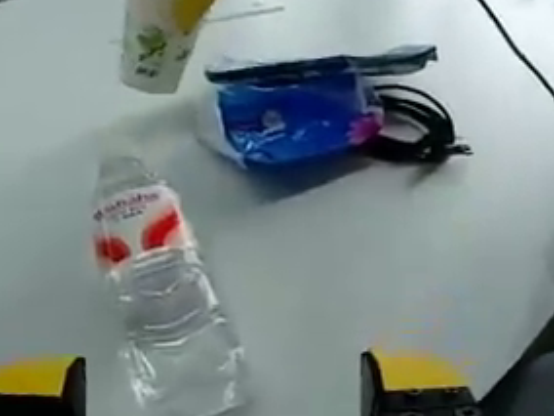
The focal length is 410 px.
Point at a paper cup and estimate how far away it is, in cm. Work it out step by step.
Position in the image: (157, 49)
Opposite edges: (124, 39), (192, 47)
Span in pixels = sqrt((192 - 124)**2 + (47 - 39)**2) = 68 px
True span ~ 5.7 cm
Distance = focal length * true span / span in pixels = 410 * 5.7 / 68 = 34.4 cm
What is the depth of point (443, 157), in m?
0.314
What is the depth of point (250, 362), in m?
0.194
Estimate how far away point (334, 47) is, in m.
0.502
